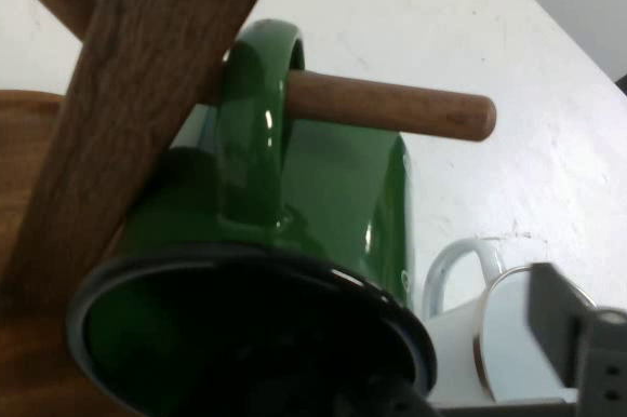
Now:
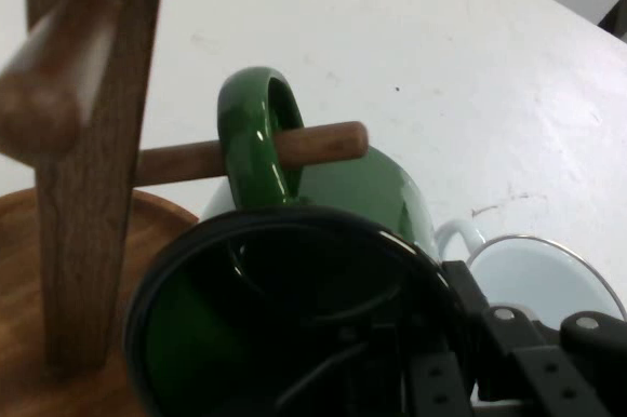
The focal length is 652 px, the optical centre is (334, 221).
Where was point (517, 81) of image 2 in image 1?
[538, 119]
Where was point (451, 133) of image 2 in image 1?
[468, 153]
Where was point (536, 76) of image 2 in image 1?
[556, 119]
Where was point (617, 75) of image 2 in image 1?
out of view
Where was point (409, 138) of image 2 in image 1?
[427, 147]
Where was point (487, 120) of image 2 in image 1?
[504, 150]
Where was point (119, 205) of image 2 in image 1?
[171, 116]
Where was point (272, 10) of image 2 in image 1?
out of view
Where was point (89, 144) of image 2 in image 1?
[174, 19]
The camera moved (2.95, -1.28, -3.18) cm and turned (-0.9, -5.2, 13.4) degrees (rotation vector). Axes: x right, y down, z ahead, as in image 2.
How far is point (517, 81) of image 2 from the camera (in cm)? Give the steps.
In image 1: (538, 119)
Lens distortion: small
Without the rotation = (538, 119) rotated by (0.9, 5.2, -13.4) degrees = (573, 52)
Shift in x = 573 - 517 = 56 px
Pixels from centre = 573 - 334 = 239 px
Depth = (focal length * move right - pixels from centre * move ahead) / shift = (652 * 2.95 - 239 * (-3.18)) / 56 = (1923.4 - (-760.02)) / 56 = 2683.42 / 56 = 47.9 cm
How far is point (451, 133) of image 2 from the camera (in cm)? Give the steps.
In image 1: (468, 153)
Lens distortion: small
Without the rotation = (468, 153) rotated by (0.9, 5.2, -13.4) degrees = (510, 104)
Shift in x = 510 - 451 = 59 px
Pixels from centre = 510 - 334 = 176 px
Depth = (focal length * move right - pixels from centre * move ahead) / shift = (652 * 2.95 - 176 * (-3.18)) / 59 = (1923.4 - (-559.68)) / 59 = 2483.08 / 59 = 42.1 cm
